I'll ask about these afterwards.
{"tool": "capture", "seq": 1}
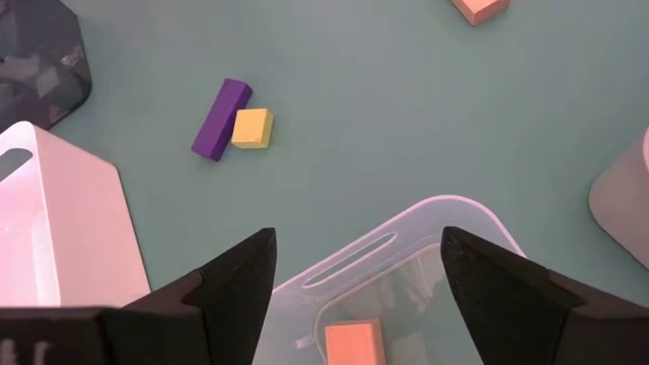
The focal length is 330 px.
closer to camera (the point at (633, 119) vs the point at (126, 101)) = the point at (633, 119)
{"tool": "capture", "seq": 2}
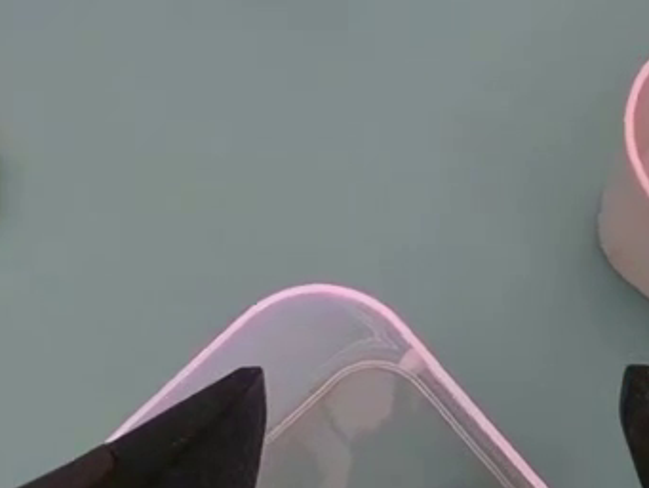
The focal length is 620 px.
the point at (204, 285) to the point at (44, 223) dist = 0.073 meters
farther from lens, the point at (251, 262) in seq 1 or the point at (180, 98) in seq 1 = the point at (180, 98) in seq 1
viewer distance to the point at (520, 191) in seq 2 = 0.211 meters
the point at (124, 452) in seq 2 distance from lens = 0.073 meters
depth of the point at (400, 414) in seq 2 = 0.204 meters
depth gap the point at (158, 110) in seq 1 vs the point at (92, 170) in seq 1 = 0.050 meters
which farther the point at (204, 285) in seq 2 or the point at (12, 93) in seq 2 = the point at (12, 93) in seq 2
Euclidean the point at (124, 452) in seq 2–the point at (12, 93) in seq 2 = 0.240 meters
